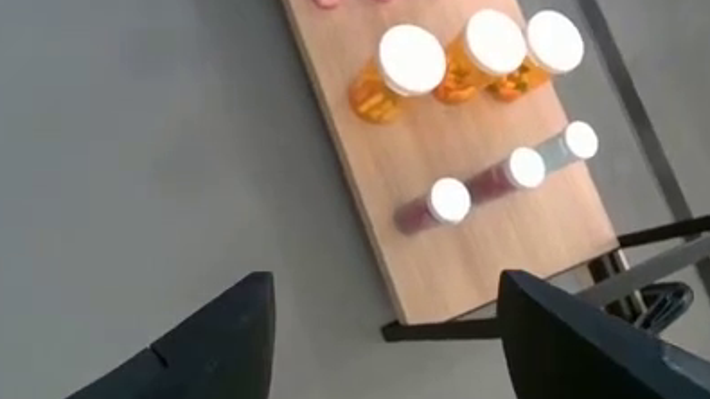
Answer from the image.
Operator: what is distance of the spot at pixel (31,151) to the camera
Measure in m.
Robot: It's roughly 0.371 meters from the lens.
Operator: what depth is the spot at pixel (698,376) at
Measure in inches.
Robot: 2.7 inches.
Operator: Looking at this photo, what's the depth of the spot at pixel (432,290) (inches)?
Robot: 15.5 inches.
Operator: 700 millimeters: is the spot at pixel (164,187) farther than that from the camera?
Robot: no
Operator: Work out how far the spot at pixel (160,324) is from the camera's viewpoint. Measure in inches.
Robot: Roughly 14.7 inches.
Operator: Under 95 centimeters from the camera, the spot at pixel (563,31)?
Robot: yes
